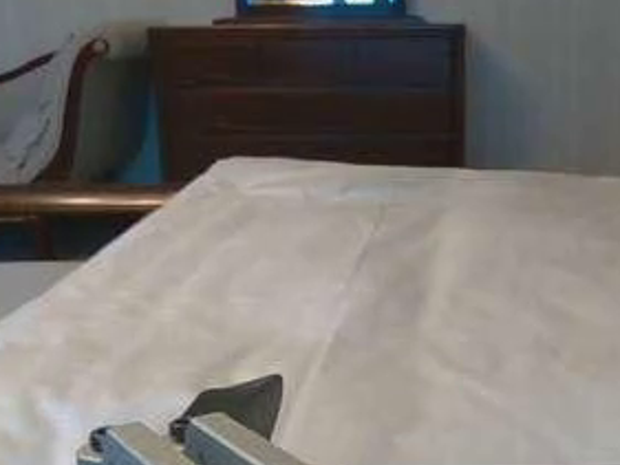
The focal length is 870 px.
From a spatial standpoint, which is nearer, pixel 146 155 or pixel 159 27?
pixel 159 27

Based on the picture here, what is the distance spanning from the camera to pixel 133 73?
3.286 metres

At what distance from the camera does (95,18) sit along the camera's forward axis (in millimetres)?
3671

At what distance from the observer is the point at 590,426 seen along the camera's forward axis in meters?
0.690

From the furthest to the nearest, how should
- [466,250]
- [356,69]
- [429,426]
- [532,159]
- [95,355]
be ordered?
[532,159], [356,69], [466,250], [95,355], [429,426]

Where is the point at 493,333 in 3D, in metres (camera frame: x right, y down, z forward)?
(0.188, 0.104, 0.880)

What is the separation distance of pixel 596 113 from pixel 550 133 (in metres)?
0.209

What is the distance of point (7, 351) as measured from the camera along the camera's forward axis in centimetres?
90.3

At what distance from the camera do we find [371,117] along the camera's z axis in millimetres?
3162

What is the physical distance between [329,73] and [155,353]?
2386mm

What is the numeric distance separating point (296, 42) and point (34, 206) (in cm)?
149.5

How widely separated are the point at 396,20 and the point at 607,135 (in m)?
1.012

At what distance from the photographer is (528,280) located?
102.9 cm

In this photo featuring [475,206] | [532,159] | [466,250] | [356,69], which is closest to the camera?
[466,250]

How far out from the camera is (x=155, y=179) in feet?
12.014

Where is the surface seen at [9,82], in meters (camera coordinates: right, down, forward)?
(-1.207, -0.615, 3.696)

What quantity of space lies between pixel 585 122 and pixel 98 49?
191.9 cm

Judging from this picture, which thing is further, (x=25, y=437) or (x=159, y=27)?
(x=159, y=27)

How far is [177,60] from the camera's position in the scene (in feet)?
10.559

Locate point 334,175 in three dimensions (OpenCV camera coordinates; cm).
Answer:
(4.8, -10.9, 164.9)

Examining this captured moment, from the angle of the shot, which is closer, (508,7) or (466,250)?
(466,250)

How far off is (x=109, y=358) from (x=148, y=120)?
2.780 metres

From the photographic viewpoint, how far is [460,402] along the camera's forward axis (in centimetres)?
73.8
